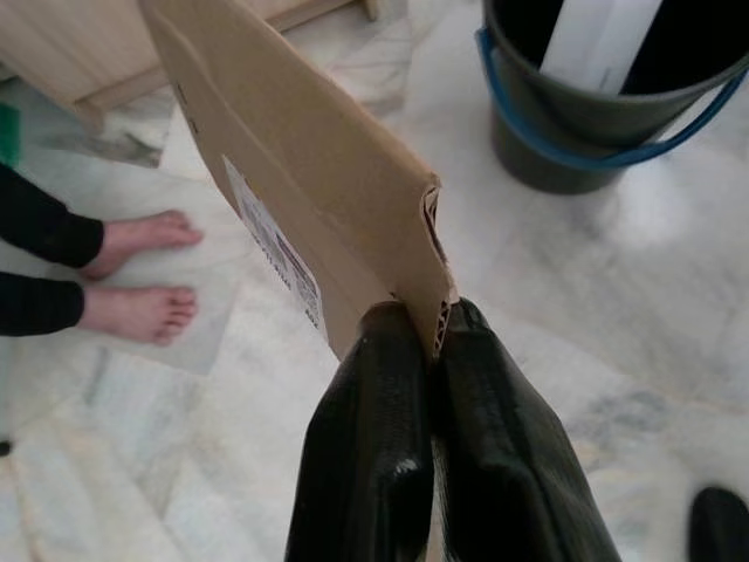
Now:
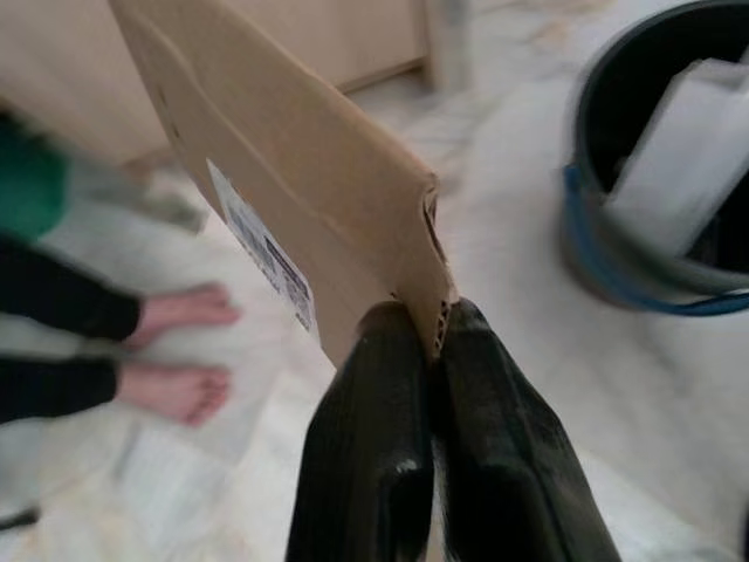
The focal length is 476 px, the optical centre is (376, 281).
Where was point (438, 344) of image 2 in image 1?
on the gripper
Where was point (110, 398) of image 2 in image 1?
[76, 321]
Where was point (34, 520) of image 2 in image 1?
[8, 451]
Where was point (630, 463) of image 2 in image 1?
[569, 327]
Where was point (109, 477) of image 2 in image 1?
[81, 402]
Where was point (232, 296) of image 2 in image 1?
[192, 221]
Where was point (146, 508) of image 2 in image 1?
[120, 425]
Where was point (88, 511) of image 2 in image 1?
[62, 436]
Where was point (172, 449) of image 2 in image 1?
[142, 367]
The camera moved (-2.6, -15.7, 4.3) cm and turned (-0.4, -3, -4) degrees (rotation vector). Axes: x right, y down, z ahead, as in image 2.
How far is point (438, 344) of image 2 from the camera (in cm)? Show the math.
In image 1: it moves with the camera, so can't triangulate
Depth by eye ≈ 7.3 cm
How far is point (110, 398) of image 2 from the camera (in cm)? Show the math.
In image 1: (76, 321)
Lens distortion: small
Corrected for the turn = (76, 321) rotated by (0.4, 3, 4) degrees = (108, 297)
Parallax in y = 297 - 398 = -101 px
Pixels from centre = 297 - 281 = 16 px
Depth = (focal length * move down - pixels from centre * move ahead) / parallax = (476 * (-15.7) - 16 * 4.3) / (-101) = (-7473.2 - 68.8) / (-101) = -7542 / (-101) = 74.7 cm
